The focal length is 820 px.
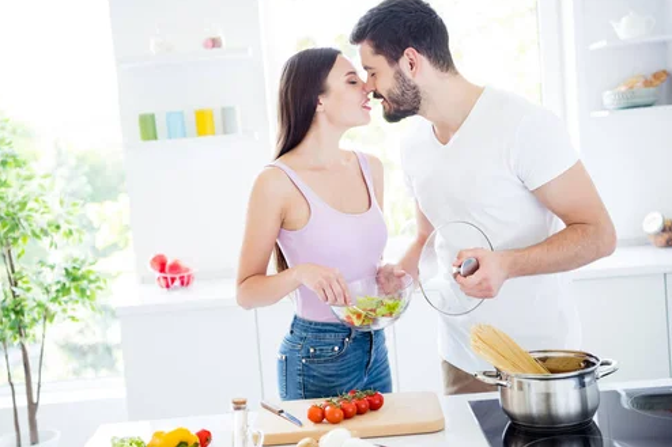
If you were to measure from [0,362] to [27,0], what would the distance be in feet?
5.92

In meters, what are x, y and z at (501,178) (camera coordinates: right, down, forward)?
(0.42, -0.11, 2.08)

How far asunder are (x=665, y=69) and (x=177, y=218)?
94.3 inches

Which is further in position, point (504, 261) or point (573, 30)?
point (573, 30)

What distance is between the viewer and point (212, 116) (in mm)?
3694

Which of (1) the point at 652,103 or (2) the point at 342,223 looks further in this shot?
(1) the point at 652,103

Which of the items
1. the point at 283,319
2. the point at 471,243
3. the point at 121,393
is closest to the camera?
the point at 471,243

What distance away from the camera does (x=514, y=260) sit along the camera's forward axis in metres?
1.90

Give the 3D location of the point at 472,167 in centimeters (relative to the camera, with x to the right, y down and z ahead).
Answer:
(35, -14, 210)

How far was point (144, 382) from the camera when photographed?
10.9 feet

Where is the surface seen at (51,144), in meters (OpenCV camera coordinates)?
(-1.42, -0.39, 4.12)

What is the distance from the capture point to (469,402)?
1.83m

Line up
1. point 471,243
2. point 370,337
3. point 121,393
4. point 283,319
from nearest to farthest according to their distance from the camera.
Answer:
point 471,243
point 370,337
point 283,319
point 121,393

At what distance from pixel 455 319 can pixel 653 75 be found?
2.09 m

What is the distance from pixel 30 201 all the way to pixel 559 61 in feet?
8.31

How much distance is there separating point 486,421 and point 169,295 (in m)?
2.05

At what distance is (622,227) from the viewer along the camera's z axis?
3.90 meters

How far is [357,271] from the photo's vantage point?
222 cm

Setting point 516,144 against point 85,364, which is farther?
point 85,364

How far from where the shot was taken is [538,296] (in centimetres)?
214

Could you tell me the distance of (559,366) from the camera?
166cm

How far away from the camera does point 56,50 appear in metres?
4.07

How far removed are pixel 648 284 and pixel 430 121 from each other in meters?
1.49
